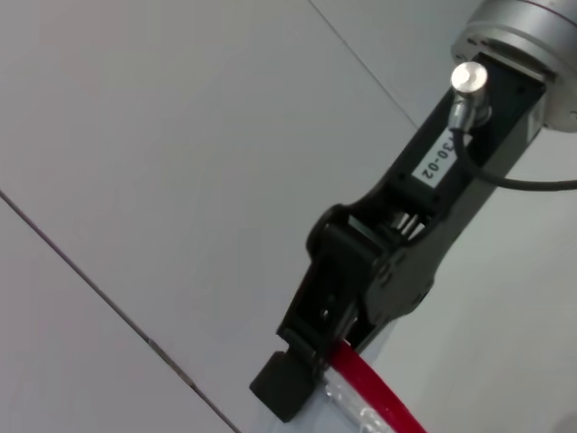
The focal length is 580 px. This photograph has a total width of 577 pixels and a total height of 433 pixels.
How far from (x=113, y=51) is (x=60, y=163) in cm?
10.5

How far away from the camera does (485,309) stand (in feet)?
1.500

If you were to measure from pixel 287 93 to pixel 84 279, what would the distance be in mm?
254

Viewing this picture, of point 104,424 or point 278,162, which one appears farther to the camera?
point 278,162

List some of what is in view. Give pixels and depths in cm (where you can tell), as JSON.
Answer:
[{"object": "zipper", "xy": [374, 395]}, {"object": "grey wall panels", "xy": [122, 155], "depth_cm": 42.9}]

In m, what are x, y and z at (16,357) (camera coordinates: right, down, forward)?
(-0.164, 0.085, 0.352)

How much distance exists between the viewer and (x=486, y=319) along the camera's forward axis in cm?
44.8

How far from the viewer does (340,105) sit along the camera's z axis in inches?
22.47

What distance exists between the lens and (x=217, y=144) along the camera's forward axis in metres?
0.478

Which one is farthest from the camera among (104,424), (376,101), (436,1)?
(436,1)

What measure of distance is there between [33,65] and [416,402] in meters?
0.369

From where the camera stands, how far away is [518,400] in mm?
371

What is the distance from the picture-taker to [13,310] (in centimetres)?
35.8

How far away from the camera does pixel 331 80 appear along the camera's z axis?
57.4 centimetres

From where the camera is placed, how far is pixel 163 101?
1.514 feet

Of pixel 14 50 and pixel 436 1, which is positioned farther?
pixel 436 1

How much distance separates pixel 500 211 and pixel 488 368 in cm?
18.8

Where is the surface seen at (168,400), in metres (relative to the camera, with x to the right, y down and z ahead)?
(-0.081, 0.125, 0.395)
